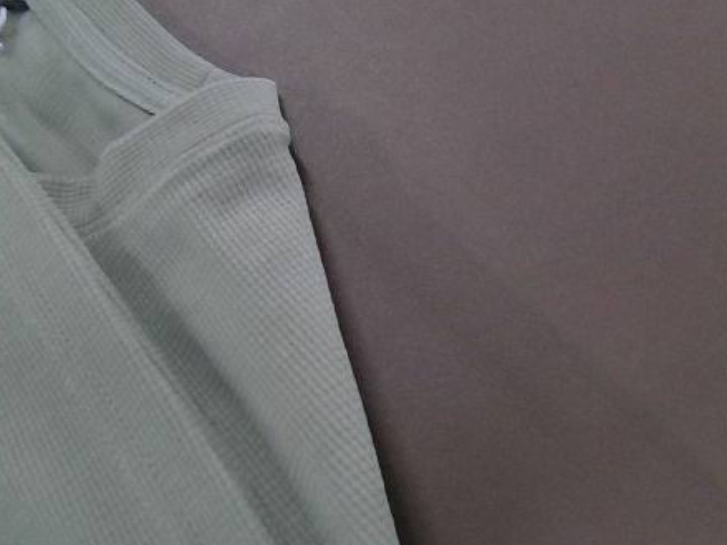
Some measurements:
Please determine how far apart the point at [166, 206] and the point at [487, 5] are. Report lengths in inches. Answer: Approximately 4.5 in.
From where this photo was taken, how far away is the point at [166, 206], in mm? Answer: Approximately 232 mm.
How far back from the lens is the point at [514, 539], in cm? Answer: Approximately 20.7 cm.
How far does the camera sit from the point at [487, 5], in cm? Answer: Approximately 23.9 cm.
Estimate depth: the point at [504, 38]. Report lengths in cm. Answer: Approximately 23.6 cm.
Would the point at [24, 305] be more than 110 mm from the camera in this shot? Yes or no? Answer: Yes.
